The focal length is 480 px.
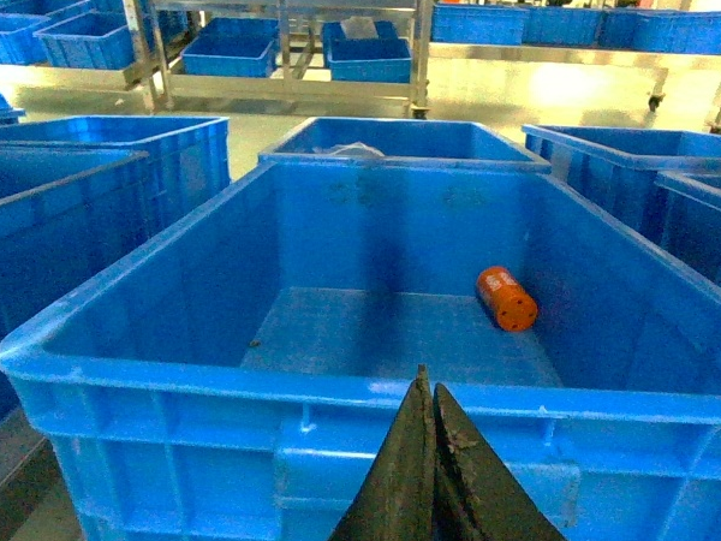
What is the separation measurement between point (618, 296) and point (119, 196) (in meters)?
0.502

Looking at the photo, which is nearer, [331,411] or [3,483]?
[331,411]

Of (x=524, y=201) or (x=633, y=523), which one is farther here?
(x=524, y=201)

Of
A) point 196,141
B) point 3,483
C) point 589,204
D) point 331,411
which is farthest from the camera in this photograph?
point 196,141

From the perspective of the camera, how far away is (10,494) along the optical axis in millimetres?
302

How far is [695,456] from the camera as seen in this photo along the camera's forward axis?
0.535ft

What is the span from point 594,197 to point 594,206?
0.295 meters

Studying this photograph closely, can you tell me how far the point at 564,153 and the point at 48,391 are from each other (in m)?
0.802

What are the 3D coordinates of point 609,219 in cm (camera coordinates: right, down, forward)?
(19.8, -4.1, 37.9)

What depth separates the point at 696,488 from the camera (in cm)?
17.7

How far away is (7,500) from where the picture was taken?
0.985ft

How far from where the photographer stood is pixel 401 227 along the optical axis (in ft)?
1.853

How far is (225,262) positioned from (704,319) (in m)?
0.324

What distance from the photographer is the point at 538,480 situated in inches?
6.25

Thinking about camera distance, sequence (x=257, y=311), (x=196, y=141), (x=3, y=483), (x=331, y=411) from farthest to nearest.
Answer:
(x=196, y=141), (x=257, y=311), (x=3, y=483), (x=331, y=411)

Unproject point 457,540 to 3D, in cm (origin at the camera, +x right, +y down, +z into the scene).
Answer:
(1.4, 3.8, 6.6)

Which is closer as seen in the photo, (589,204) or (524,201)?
(589,204)

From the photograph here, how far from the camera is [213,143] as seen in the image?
2.999 ft

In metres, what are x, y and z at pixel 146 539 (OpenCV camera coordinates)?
(-0.090, 0.113, 0.201)

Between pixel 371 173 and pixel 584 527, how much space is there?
1.388 ft

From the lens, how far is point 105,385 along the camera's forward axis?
0.537 ft

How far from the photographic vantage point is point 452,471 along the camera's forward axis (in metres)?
0.073

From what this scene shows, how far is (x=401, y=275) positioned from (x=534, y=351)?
7.00 inches
